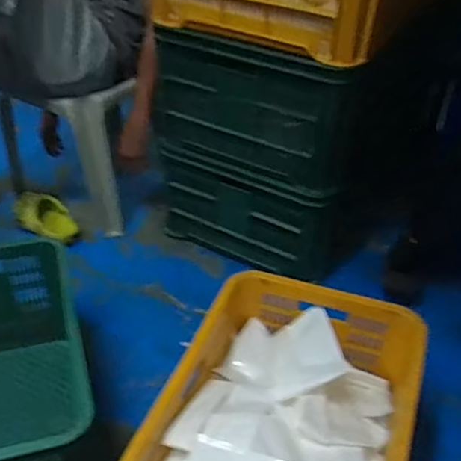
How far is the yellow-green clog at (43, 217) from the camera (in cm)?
160.2
